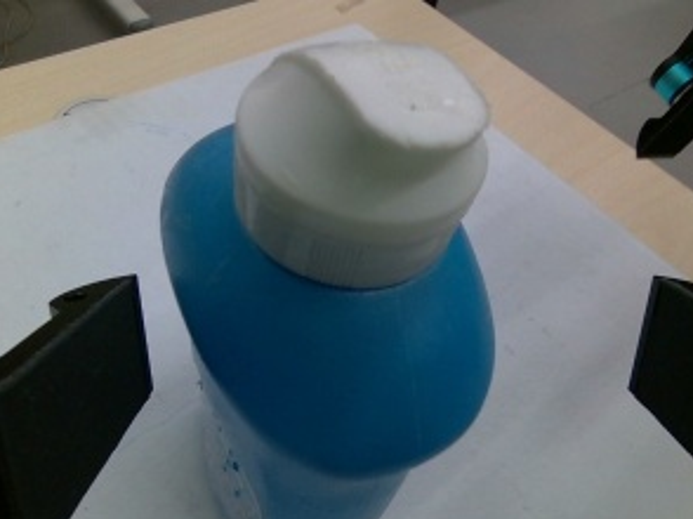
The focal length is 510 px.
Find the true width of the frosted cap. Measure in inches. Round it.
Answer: Approximately 1 inch
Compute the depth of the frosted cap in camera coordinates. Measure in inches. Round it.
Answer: Approximately 2 inches
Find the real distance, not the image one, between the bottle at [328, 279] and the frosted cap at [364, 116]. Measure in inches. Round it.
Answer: Approximately 1 inch
